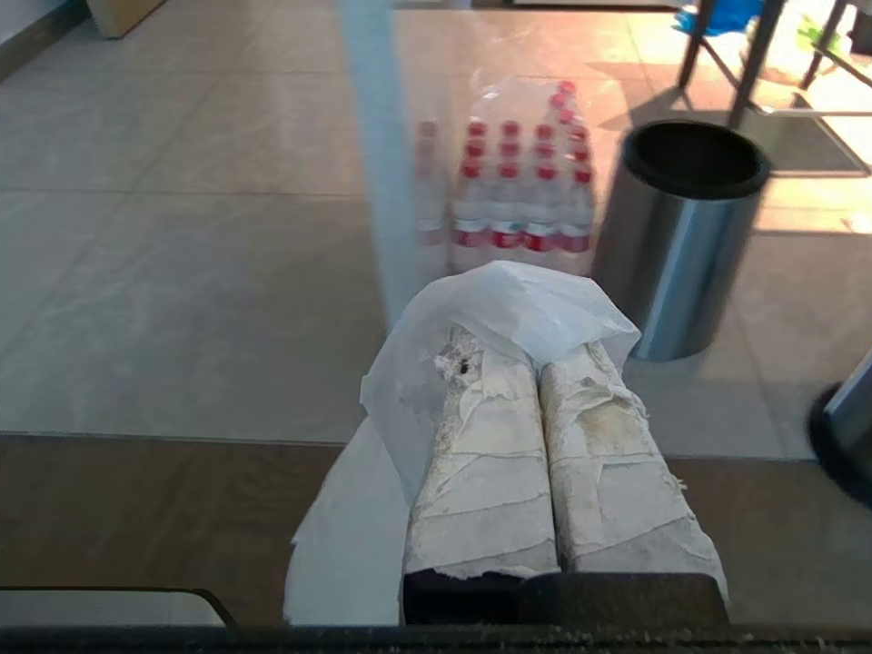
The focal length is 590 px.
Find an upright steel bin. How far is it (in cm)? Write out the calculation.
Position in the image: (678, 236)
Endpoints: (605, 217), (739, 262)
Span in pixels = sqrt((739 - 605)^2 + (262 - 217)^2) = 141 px
Actual span ≈ 20.8 cm
Depth = focal length * actual span / span in pixels = 590 * 20.8 / 141 = 87.0 cm
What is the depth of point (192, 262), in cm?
115.9
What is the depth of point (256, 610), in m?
0.724
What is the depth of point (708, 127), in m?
0.894
